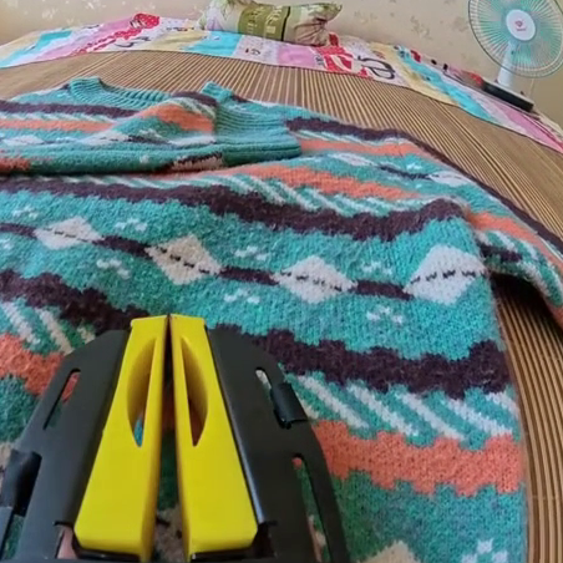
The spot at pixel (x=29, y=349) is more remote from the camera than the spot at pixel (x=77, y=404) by 5.9 cm.
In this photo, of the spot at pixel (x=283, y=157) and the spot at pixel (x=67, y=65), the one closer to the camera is the spot at pixel (x=283, y=157).
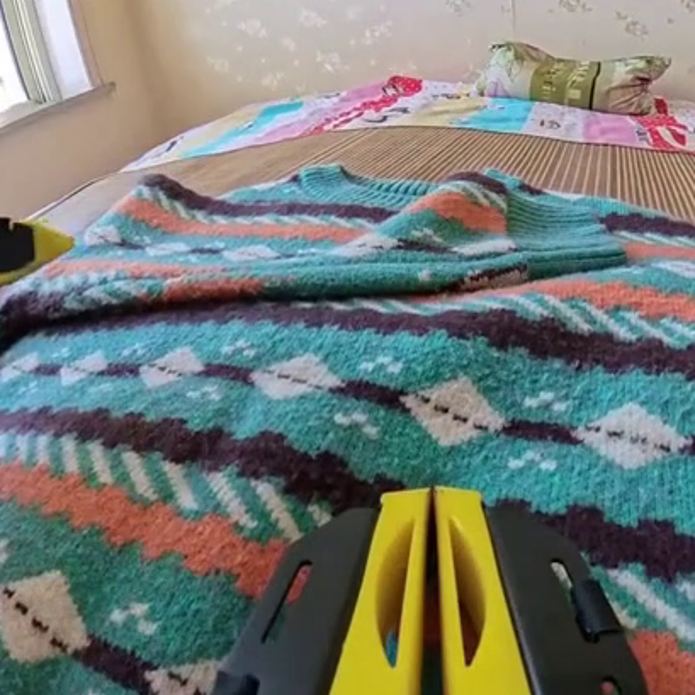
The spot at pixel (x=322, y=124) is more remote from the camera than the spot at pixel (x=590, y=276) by 86.3 cm.
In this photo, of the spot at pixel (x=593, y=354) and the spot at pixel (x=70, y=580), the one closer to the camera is the spot at pixel (x=70, y=580).
